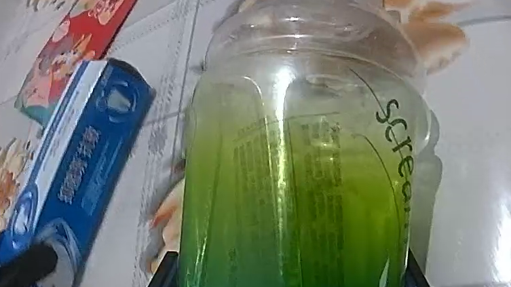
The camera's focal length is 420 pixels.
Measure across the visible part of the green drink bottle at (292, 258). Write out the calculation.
Actual size ≈ 5.3 cm
Edges: (179, 243), (407, 274)
Apparent size = √((407 − 179)² + (274 − 243)²) = 230 px
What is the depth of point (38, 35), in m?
0.408
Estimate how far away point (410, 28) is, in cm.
15.6
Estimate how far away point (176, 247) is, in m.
0.183
